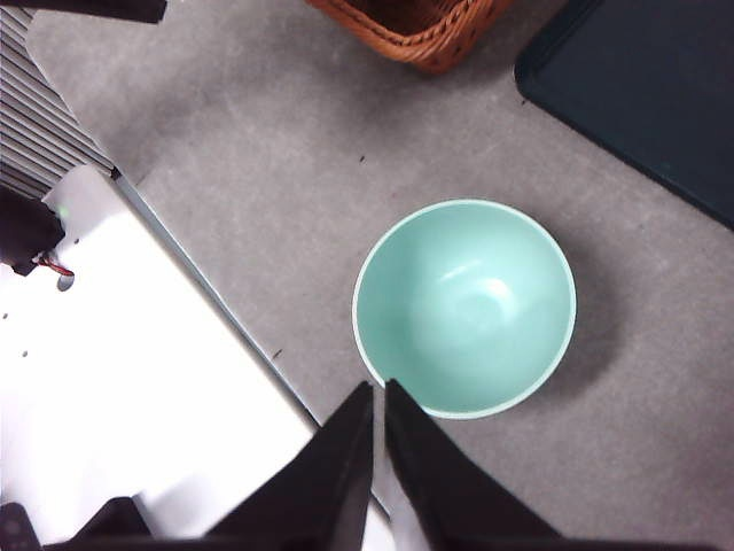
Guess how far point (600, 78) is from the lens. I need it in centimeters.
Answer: 34.6 centimeters
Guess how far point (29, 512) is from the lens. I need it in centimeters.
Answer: 38.9 centimeters
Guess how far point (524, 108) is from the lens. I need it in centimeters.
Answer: 36.1 centimeters
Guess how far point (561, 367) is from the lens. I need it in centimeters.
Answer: 30.3 centimeters
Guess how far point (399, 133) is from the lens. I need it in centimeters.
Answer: 38.9 centimeters
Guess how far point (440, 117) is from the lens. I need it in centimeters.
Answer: 38.2 centimeters
